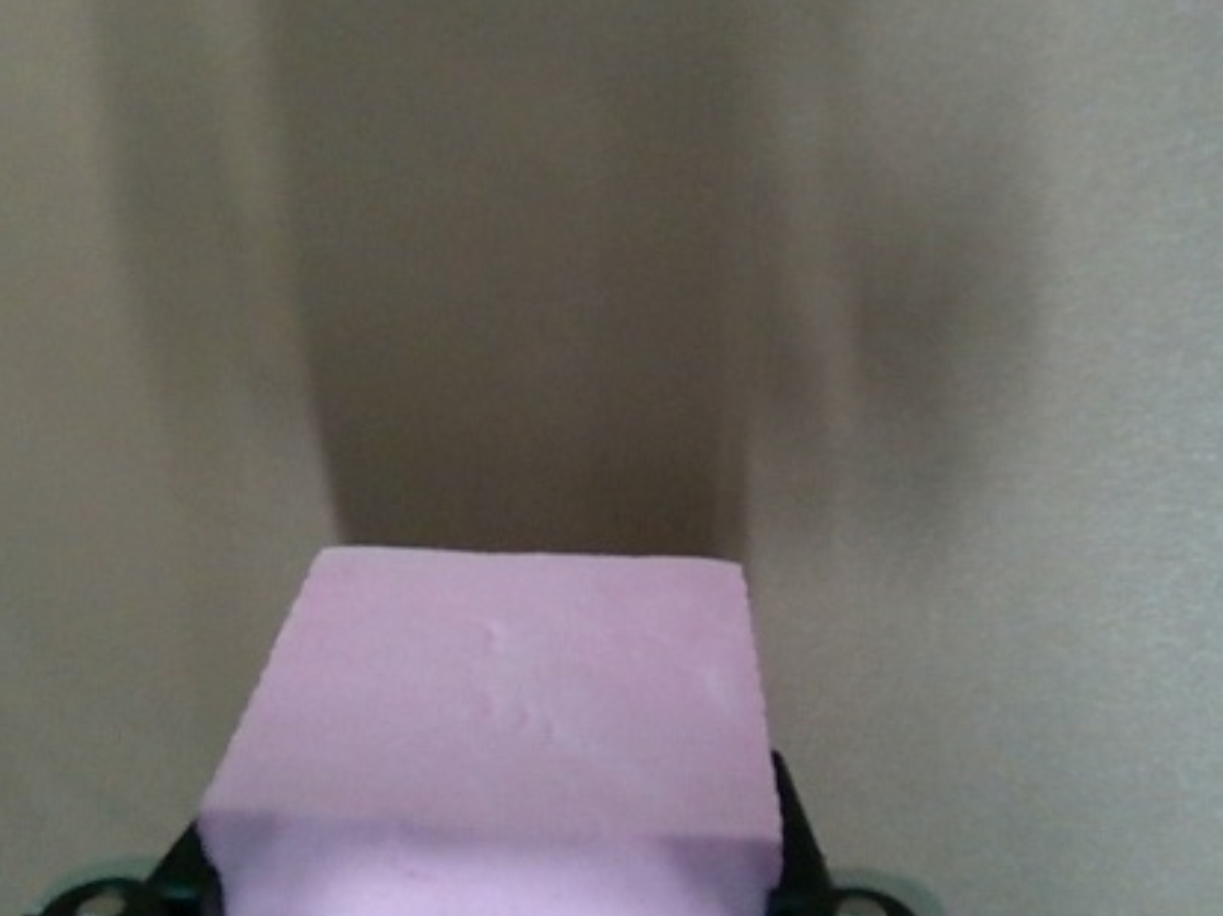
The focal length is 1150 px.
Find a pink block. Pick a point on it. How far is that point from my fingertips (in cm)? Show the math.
Where the fingertips would meet: at (516, 838), depth ≈ 16.4 cm
Pink block: at (491, 814), depth ≈ 12.5 cm
Forward = object depth − fingertip depth = 12.5 − 16.4 = -3.9 cm
Right of the fingertips ≈ 0.0 cm
Down from the fingertips ≈ -1.8 cm
Distance = √(forward² + right² + down²) = √((-3.9)² + 0.0² + (-1.8)²) = 4.3 cm
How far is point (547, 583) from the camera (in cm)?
16.9
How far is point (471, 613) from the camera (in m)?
0.162
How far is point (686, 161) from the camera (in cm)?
16.8
